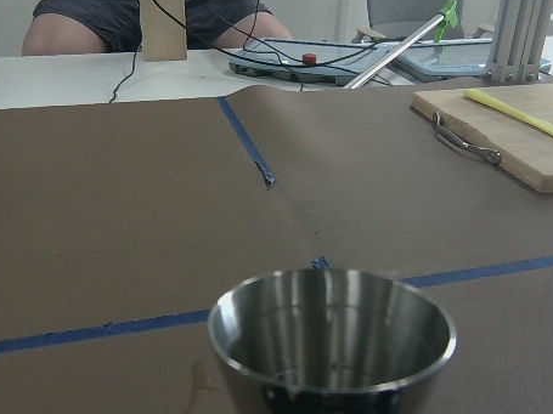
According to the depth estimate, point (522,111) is 606 millimetres from the camera.
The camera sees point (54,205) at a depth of 432 millimetres.
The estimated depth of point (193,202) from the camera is 444 millimetres.
